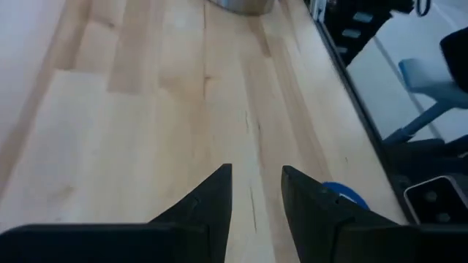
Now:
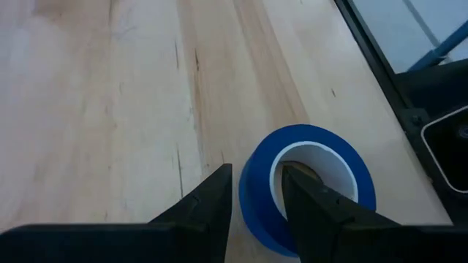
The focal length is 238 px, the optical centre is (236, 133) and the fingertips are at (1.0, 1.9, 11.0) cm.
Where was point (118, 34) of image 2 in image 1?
[209, 102]
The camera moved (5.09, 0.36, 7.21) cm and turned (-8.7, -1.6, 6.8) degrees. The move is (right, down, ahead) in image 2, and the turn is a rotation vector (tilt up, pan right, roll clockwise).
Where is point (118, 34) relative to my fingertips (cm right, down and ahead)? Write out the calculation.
Same point in image 1: (209, 102)
Lens distortion: small
With the camera's turn undone = (209, 102) rotated by (8.7, 1.6, -6.8) degrees = (209, 68)
Shift in x = 209 - 118 = 91 px
Pixels from centre = 209 - 236 = -27 px
Depth = (focal length * move right - pixels from centre * move ahead) / shift = (238 * 5.09 - (-27) * 7.21) / 91 = (1211.42 - (-194.67)) / 91 = 1406.09 / 91 = 15.5 cm
Right of the camera = (x - centre x) * depth / focal length = (118 - 236) * 15.5 / 238 = -7.7 cm
Down from the camera = (y - centre y) * depth / focal length = (34 - 133) * 15.5 / 238 = -6.4 cm
From the fingertips = (right, down, depth) - fingertips = (-7.7, -6.4, 15.5) - (1.0, 1.9, 11.0) = (-8.7, -8.3, 4.5) cm
Between the fingers? no
